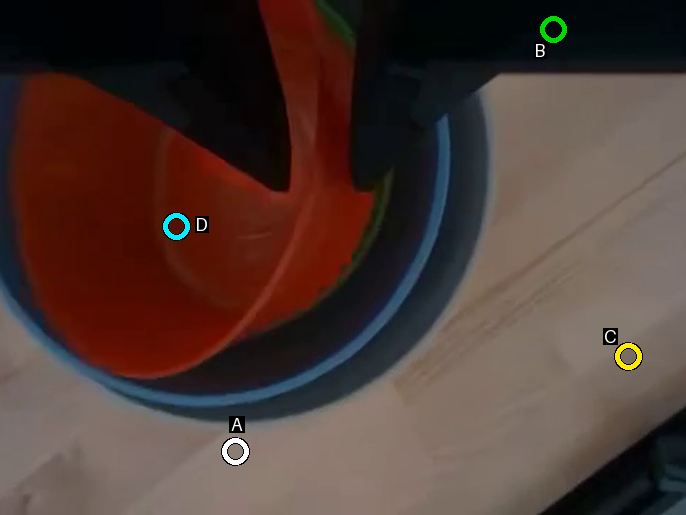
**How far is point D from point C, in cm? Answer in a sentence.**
It's about 21.2 cm.

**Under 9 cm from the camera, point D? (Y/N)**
N.

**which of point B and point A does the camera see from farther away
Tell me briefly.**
Farther: point A

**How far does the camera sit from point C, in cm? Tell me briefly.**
Close to 21.8 cm.

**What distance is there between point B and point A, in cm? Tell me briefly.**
About 23.7 cm.

